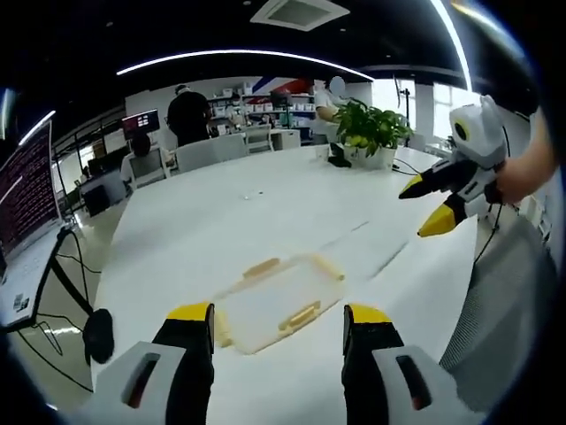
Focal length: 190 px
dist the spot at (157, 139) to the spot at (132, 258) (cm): 436.5
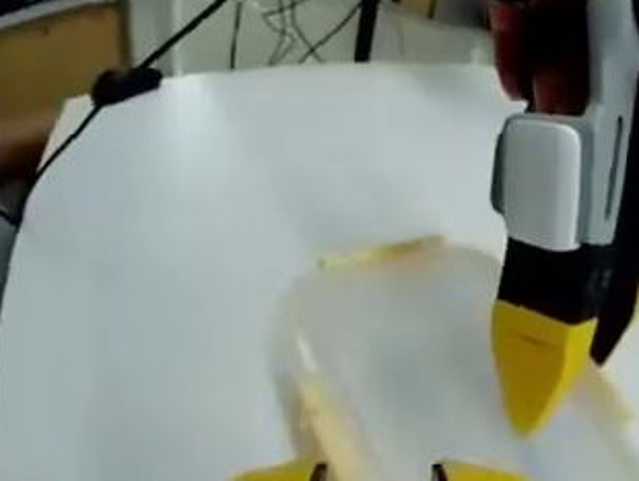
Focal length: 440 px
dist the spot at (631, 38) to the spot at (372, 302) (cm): 21.2
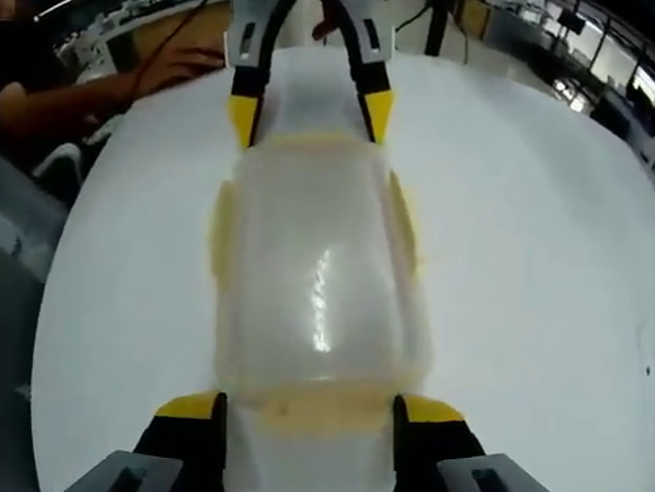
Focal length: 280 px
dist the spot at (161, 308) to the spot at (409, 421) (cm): 14.4
